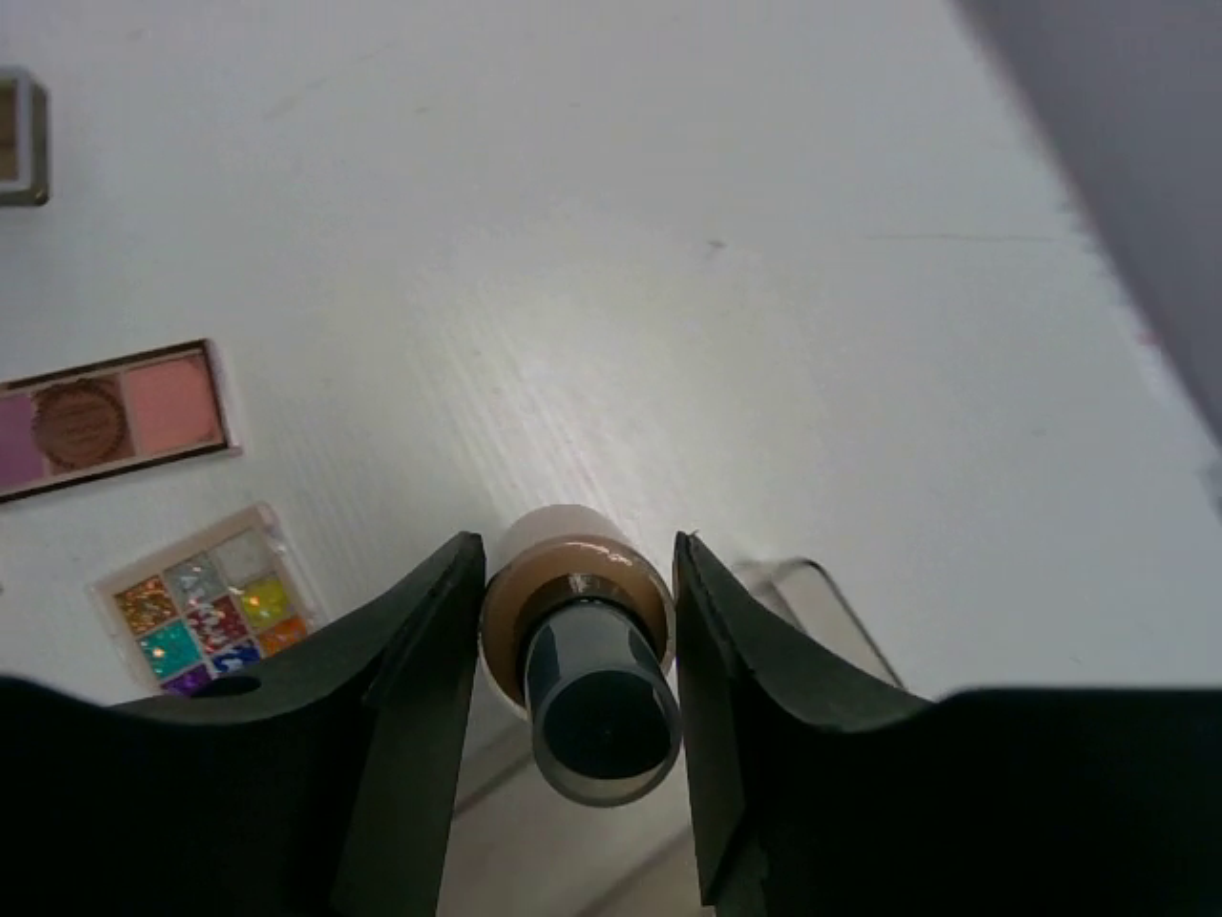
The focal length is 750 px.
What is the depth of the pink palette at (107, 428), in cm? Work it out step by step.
True size ≈ 4.5 cm
Edge pixels: (93, 363), (118, 473)
Size in the image = √((118 - 93)² + (473 - 363)²) = 113 px
Depth = focal length × true size / size in the image = 750 × 4.5 / 113 = 29.9 cm
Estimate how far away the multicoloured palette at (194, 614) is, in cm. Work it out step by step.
True size ≈ 6.6 cm
Edge pixels: (129, 647), (289, 567)
Size in the image = √((289 - 129)² + (647 - 567)²) = 179 px
Depth = focal length × true size / size in the image = 750 × 6.6 / 179 = 27.7 cm
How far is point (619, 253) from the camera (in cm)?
32.9
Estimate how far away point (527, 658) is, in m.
0.12
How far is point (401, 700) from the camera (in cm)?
7.1
